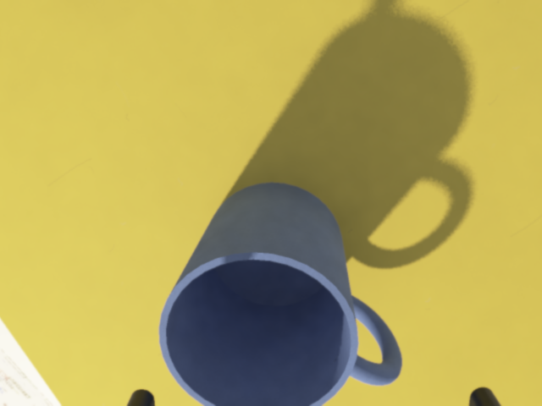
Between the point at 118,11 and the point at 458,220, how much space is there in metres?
0.22

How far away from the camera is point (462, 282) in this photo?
27.6 cm

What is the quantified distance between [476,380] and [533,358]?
0.04 meters

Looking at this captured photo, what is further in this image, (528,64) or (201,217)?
(201,217)

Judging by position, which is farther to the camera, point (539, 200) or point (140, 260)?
point (140, 260)

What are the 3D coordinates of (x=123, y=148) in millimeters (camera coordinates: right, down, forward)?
(-84, -31, 265)

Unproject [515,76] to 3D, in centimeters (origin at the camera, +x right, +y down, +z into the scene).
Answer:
(12.8, -6.6, 23.5)

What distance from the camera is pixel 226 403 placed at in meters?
0.21

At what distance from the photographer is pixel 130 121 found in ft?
0.85

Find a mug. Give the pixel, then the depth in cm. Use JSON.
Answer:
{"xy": [270, 307], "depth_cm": 28.5}

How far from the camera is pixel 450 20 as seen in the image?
22.9 cm

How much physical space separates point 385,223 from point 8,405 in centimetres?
158.3

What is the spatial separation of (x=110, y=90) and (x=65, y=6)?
46mm

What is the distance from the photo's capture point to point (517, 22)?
0.23 metres

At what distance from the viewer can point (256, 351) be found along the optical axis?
0.24m

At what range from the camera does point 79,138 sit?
265 mm

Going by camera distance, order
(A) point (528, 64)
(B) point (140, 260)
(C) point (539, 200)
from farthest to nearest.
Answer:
1. (B) point (140, 260)
2. (C) point (539, 200)
3. (A) point (528, 64)

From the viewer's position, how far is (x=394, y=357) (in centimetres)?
22.3
